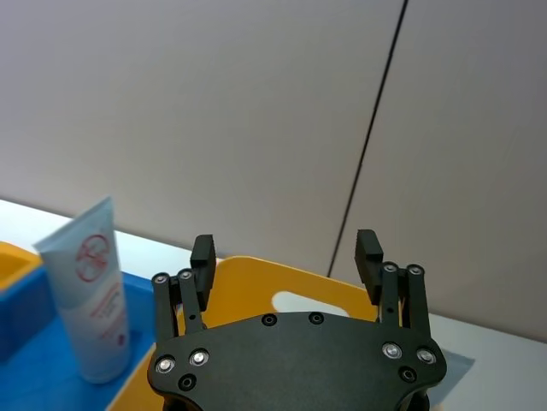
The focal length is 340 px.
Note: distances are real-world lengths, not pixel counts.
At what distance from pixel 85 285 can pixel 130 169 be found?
24.8 cm

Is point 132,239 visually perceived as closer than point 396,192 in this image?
No

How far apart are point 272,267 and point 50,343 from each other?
0.236m

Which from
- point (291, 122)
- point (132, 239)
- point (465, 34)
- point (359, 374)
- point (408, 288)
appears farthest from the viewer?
point (132, 239)

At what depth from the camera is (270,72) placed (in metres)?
0.366

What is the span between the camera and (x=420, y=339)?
112 mm

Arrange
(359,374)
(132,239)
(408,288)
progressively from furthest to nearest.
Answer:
(132,239) > (408,288) > (359,374)

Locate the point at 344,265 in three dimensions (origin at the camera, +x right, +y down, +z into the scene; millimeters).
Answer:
(97, 84, 465)

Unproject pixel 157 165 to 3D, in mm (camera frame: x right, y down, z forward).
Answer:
(-157, -51, 449)

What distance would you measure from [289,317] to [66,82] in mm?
445

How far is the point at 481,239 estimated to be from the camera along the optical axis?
1.306ft

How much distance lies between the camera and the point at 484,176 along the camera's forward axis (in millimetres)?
367

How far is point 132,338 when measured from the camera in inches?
13.40

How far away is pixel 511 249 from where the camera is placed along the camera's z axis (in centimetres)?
39.5

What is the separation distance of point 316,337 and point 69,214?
54.9 cm

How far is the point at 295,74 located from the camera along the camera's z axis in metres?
0.362

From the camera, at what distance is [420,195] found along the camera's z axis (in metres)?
0.392

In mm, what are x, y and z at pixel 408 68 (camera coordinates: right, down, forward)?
(134, -136, 335)

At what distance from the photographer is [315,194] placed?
425 millimetres

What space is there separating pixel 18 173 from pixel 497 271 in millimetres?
694

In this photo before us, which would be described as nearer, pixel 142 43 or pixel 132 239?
pixel 142 43

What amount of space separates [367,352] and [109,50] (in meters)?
0.420

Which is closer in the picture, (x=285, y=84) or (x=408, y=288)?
(x=408, y=288)
